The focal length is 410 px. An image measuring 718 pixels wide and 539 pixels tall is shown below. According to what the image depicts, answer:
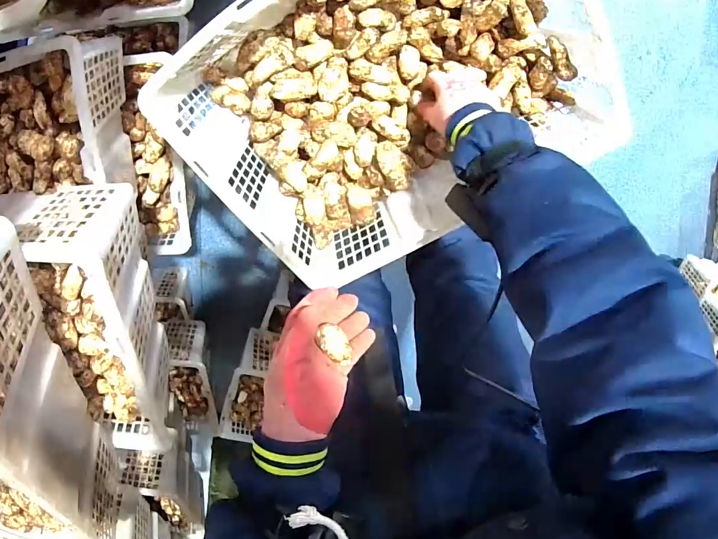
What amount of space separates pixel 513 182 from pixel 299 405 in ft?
0.86

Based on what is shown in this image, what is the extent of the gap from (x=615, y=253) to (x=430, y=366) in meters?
0.39

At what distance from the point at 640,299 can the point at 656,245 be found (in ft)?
4.22

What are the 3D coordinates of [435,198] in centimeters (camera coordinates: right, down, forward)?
(10.0, -9.4, 52.5)

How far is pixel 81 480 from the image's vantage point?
324 millimetres

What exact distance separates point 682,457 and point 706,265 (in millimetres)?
1279

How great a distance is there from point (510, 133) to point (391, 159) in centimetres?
18.5

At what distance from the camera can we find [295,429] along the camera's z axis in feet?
1.06

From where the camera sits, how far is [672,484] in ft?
0.47

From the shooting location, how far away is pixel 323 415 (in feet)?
1.15

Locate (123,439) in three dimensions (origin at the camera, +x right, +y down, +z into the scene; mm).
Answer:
(-330, 225, 462)

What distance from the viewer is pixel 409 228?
0.52 m

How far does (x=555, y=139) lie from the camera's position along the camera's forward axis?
0.50m

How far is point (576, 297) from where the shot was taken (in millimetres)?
265

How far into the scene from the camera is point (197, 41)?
33.2 centimetres

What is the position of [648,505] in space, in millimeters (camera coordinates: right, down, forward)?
(153, 118, 146)

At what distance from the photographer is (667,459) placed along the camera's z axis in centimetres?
15.8
